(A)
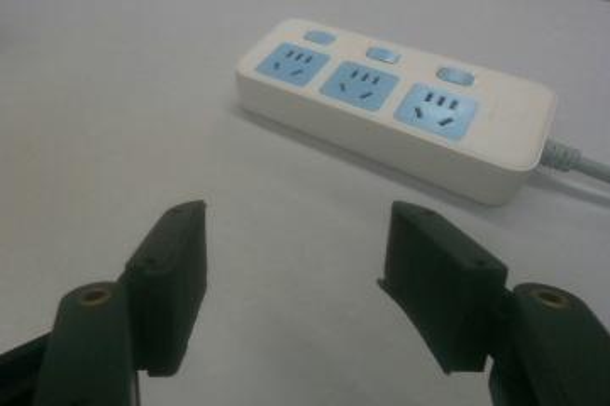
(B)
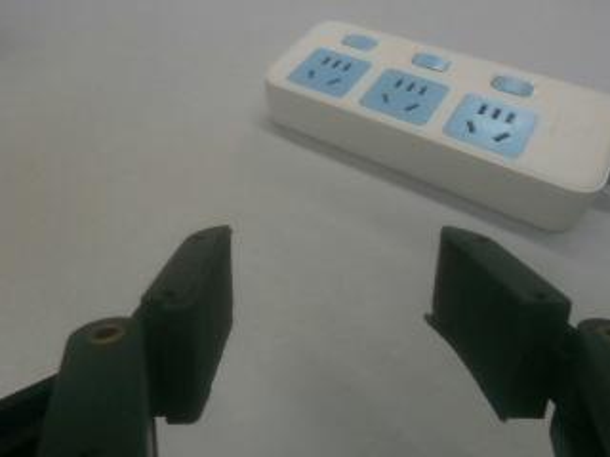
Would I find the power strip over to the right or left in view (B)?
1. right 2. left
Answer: 1
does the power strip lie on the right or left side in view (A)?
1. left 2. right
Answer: 2
